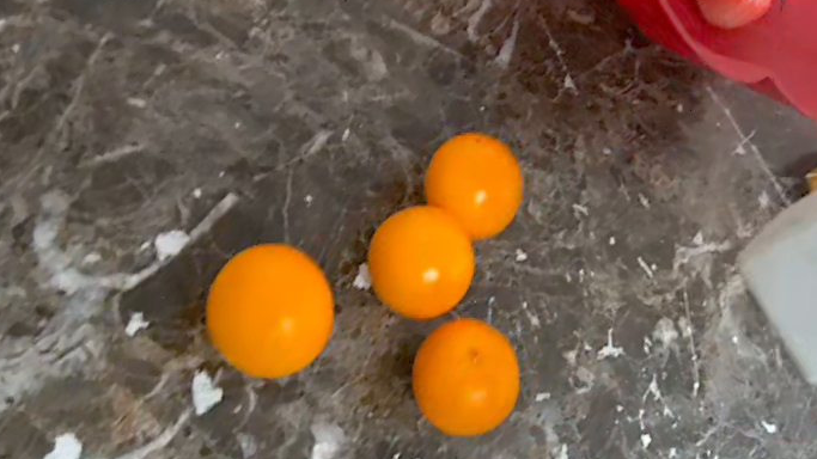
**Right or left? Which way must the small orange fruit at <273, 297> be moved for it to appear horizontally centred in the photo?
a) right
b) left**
a) right

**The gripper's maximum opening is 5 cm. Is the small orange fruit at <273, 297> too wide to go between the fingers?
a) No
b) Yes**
a) No

